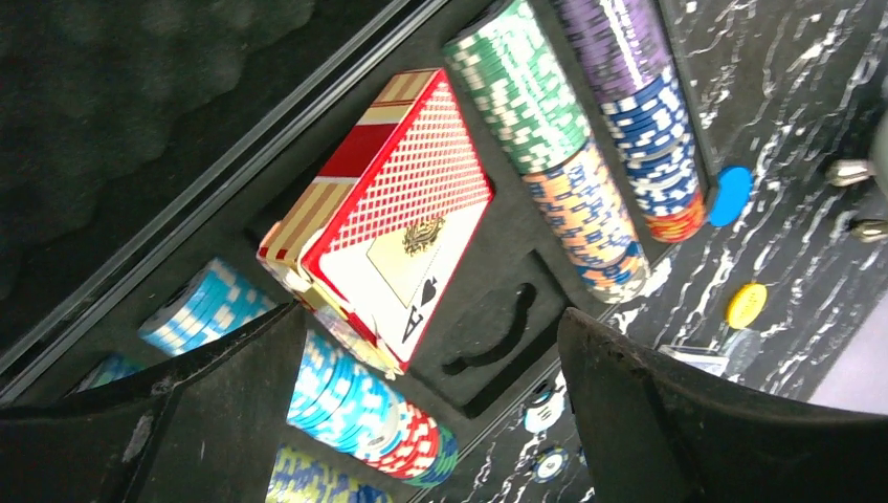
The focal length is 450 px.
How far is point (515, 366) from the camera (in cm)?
27.4
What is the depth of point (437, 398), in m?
0.247
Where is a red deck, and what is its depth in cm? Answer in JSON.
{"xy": [392, 199], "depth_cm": 15.0}
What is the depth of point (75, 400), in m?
0.072
